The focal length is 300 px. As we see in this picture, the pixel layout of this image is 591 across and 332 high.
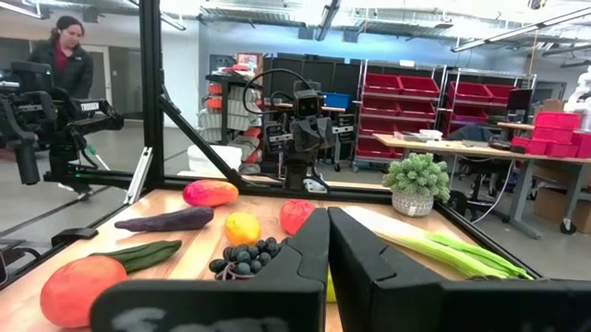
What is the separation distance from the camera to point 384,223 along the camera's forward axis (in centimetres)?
55.1

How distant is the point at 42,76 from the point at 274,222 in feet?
1.98

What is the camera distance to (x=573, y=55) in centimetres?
482.7

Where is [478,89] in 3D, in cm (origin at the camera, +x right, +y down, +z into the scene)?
(257.9, -110.3, 419.5)

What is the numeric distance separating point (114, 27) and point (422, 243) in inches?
235.96

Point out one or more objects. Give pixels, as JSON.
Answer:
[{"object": "person", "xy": [64, 51]}]

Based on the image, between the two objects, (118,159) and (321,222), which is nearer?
(321,222)

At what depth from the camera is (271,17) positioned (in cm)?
516.4

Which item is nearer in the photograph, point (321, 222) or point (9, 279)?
point (321, 222)

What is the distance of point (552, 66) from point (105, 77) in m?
7.44

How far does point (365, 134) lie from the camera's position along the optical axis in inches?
162.94

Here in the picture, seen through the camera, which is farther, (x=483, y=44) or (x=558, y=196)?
(x=483, y=44)

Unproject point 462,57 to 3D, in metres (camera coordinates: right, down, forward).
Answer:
(2.957, -1.969, 5.293)

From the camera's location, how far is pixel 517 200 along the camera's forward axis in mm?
2813

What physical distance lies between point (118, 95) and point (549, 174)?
19.662ft

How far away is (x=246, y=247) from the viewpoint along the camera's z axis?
1.362 feet

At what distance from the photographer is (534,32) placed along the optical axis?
15.668 feet

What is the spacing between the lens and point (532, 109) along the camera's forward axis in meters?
3.74
